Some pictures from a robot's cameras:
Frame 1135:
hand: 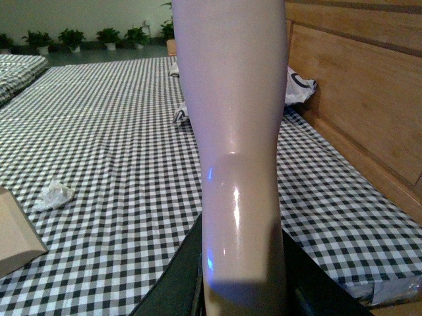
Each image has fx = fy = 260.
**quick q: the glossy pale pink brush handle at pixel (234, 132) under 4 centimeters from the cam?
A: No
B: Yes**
A

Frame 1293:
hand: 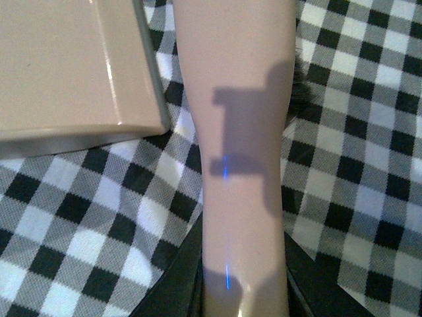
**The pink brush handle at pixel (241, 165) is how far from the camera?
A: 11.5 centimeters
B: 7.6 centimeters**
B

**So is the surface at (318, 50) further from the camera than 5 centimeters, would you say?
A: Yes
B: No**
A

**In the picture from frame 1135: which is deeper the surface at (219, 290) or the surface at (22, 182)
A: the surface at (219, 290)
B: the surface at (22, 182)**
B

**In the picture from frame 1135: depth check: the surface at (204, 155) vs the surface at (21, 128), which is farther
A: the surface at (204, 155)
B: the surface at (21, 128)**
B

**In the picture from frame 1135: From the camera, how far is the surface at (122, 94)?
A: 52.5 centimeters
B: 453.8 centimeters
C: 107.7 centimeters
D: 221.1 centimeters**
C

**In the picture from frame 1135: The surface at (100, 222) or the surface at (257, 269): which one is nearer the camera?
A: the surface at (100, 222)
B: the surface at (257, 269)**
B

